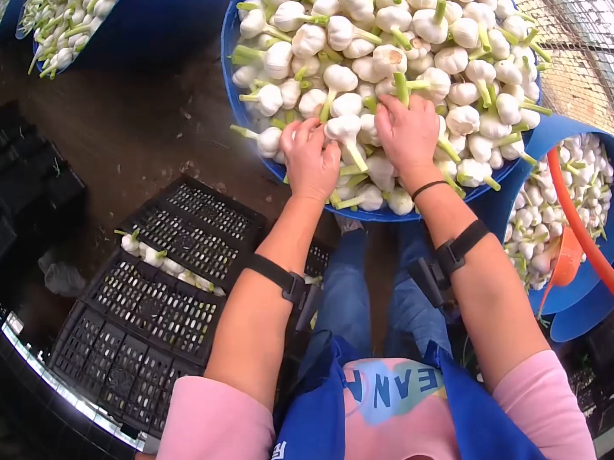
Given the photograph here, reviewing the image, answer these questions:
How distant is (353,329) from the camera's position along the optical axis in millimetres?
575

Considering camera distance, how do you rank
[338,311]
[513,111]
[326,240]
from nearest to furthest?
[513,111] → [338,311] → [326,240]

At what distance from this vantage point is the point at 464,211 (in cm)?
27.7

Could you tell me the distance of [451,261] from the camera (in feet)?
0.868

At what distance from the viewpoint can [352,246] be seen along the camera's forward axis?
2.866 feet

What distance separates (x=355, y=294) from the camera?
2.197 ft

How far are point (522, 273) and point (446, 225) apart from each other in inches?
21.95

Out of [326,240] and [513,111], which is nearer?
[513,111]

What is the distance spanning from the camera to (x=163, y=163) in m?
1.084

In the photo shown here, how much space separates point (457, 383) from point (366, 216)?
0.350m

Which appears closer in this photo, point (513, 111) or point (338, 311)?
point (513, 111)

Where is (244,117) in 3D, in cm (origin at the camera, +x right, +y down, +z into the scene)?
(-11.7, -20.7, 44.9)

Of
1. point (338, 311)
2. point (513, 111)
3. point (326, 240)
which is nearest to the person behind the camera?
point (513, 111)

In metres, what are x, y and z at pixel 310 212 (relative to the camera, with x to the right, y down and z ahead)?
(0.004, -0.024, 0.360)

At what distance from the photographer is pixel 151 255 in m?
0.707

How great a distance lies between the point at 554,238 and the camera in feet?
1.646

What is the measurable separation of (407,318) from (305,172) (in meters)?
0.451

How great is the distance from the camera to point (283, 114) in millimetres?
430

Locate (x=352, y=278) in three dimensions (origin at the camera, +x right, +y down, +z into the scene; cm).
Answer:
(12.5, 13.3, 71.3)

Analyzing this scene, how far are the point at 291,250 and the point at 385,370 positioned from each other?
7.13 inches

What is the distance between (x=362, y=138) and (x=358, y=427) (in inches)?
15.00

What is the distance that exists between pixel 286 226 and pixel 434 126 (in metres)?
0.254
